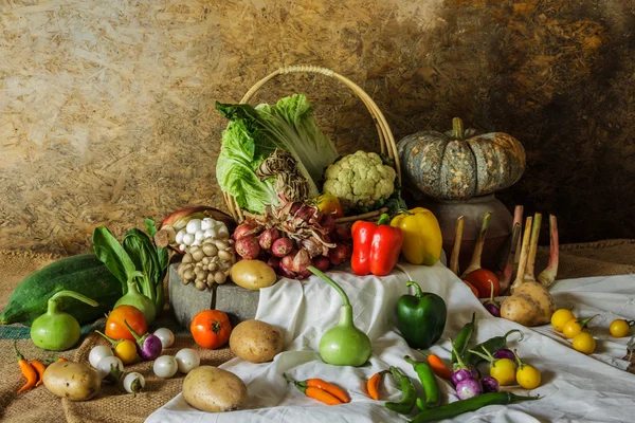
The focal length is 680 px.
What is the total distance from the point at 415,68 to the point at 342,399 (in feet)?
8.88

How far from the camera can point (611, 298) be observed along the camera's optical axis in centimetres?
355

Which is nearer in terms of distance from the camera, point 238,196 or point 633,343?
point 633,343

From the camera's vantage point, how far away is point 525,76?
462 centimetres

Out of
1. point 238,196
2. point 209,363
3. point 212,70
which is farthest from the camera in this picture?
point 212,70

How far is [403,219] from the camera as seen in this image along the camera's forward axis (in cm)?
338

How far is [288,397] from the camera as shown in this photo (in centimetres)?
258

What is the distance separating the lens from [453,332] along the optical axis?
10.4 ft

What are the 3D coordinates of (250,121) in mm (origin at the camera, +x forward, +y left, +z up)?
(3615, 357, 481)

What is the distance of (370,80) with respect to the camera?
455 centimetres

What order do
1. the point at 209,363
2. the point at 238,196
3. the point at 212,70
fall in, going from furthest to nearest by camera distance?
the point at 212,70
the point at 238,196
the point at 209,363

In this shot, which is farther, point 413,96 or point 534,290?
point 413,96

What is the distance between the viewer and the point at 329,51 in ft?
14.7

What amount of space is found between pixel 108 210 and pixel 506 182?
260cm

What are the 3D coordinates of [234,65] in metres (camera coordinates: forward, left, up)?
(4.43, 0.54, 0.96)

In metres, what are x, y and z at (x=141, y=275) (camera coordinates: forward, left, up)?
(3.37, 0.87, -0.32)

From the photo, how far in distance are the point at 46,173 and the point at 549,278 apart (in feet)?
10.6

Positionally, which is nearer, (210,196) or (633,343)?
(633,343)

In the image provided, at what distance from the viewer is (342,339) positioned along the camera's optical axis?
275cm

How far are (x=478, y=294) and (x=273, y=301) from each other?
1.22 metres

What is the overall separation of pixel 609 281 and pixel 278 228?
6.26 feet

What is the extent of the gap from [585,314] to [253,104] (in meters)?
2.44

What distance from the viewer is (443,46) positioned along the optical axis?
454 centimetres
